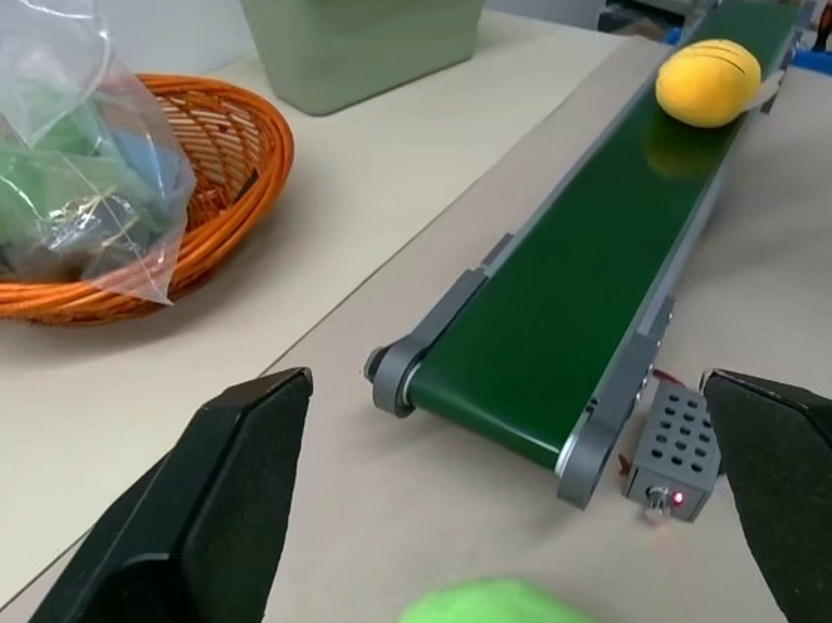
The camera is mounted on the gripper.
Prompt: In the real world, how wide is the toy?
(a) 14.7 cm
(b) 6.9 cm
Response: (b) 6.9 cm

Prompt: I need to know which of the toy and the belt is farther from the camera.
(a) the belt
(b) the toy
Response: (b) the toy

